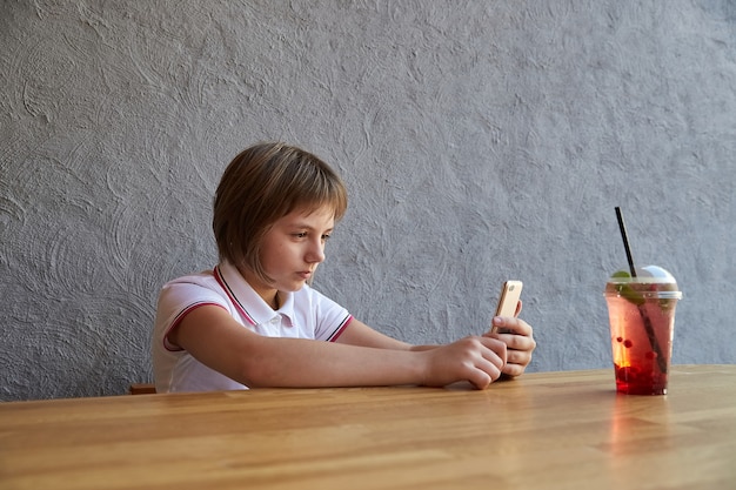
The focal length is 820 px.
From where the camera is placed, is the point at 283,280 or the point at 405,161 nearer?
the point at 283,280

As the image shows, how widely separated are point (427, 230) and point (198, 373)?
924 mm

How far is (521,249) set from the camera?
7.82 feet

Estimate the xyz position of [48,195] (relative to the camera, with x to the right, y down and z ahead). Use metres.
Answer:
(-0.69, -0.11, 1.78)

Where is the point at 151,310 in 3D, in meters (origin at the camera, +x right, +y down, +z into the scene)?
(-0.49, 0.15, 1.87)

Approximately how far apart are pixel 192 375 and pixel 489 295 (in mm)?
1066

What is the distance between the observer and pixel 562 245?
96.6 inches

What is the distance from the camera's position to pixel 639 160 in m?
2.58

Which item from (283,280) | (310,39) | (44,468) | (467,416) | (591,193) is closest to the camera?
(44,468)

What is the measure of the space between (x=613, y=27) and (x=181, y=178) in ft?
4.75

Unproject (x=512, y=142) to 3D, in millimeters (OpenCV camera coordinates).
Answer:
(416, -296, 2379)

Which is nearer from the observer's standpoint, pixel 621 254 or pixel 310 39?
pixel 310 39

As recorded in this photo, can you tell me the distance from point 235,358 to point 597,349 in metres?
1.54

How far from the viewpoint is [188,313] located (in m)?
1.39

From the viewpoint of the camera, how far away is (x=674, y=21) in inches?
104

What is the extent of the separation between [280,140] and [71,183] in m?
0.51

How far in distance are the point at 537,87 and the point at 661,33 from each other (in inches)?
20.6

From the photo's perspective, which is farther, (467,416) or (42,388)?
(42,388)

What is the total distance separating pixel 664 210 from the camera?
2.62 metres

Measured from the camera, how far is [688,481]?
0.61 metres

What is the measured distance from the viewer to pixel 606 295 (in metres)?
1.16

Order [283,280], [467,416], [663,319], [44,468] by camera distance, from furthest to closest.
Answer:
[283,280], [663,319], [467,416], [44,468]

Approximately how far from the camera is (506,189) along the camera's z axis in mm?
2363
